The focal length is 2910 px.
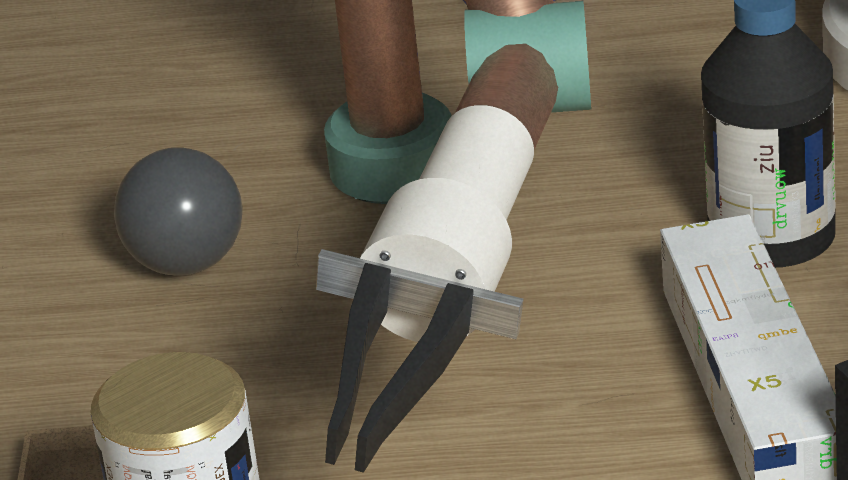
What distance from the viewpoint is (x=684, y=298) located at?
1.415 m

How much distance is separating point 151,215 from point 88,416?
0.116 metres

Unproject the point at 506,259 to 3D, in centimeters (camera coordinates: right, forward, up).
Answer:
(3.6, 128.4, -0.9)

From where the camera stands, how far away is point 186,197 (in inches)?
58.46

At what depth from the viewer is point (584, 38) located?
4.521 feet

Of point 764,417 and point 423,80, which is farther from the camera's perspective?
point 423,80

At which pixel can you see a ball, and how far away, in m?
(178, 211), 1.484 m

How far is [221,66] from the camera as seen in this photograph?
170.5 cm

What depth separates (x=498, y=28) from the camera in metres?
1.384

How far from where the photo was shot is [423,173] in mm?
1310

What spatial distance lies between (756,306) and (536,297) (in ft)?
0.448

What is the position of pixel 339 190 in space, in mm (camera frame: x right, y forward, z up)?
(-46, 1582, 27)

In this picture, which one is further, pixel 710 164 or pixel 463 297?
pixel 710 164

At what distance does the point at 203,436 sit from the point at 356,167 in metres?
0.365

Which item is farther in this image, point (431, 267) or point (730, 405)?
point (730, 405)

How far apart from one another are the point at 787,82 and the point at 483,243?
241mm

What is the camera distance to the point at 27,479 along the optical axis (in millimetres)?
1382

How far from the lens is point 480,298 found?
49.18 inches
